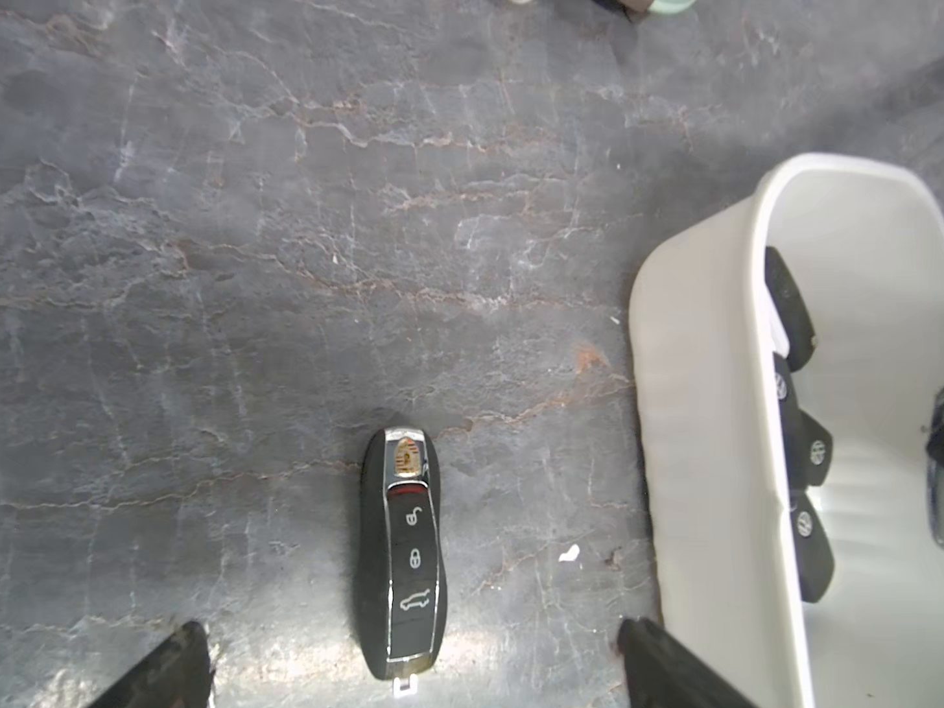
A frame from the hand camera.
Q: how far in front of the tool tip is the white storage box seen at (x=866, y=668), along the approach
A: ~8.5 cm.
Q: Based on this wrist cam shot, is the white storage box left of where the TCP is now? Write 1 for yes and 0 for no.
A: 0
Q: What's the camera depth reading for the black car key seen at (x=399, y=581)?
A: ~14.1 cm.
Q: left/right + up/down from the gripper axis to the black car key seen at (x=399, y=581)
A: Left by 0.5 cm, then down by 2.7 cm.
